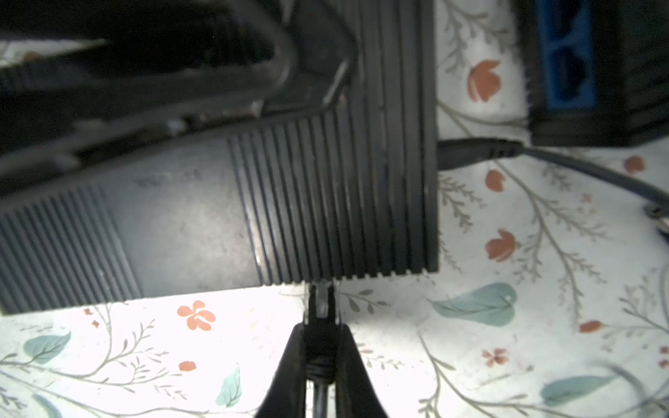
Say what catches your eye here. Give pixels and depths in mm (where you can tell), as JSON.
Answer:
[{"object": "black barrel power connector", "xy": [474, 154], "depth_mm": 67}, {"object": "clear-tipped black cable plug", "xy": [320, 307]}, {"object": "black cord", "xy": [320, 394]}]

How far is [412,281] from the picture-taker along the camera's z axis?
0.095m

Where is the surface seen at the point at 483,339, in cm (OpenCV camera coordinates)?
(6.9, 5.4, 10.0)

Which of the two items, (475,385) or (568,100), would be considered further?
(475,385)

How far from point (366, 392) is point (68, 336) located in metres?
0.146

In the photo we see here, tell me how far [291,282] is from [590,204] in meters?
0.106

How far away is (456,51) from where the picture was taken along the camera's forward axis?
7.3 cm

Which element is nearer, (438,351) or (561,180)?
(561,180)

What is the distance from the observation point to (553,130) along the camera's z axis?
0.227 feet

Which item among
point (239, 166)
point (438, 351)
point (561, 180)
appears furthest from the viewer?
point (438, 351)

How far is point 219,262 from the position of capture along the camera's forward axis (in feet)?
0.205

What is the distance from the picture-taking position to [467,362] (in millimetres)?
103

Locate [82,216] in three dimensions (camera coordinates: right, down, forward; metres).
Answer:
(-0.064, 0.003, 0.062)

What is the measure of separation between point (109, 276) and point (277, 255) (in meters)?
0.049

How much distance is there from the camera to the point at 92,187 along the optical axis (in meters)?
0.060

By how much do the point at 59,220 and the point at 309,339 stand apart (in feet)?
0.263

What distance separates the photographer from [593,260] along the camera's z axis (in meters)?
0.088

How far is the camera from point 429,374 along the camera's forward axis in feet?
0.349
